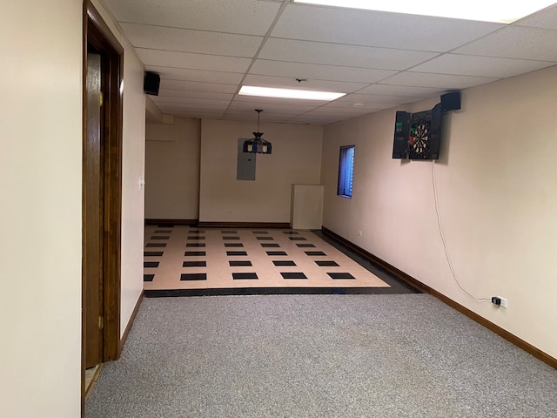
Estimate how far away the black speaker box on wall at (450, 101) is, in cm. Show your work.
Edges: (440, 100), (461, 100)
Real span ~ 22.1 cm
Span in the image = 461 - 440 = 21 px
Focal length ~ 420 px
Distance = focal length * real span / span in the image = 420 * 22.1 / 21 = 442.0 cm
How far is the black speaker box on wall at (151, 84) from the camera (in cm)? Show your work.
Edges: (152, 71), (152, 95)
Real span ~ 23.2 cm
Span in the image = 95 - 71 = 24 px
Distance = focal length * real span / span in the image = 420 * 23.2 / 24 = 406.0 cm
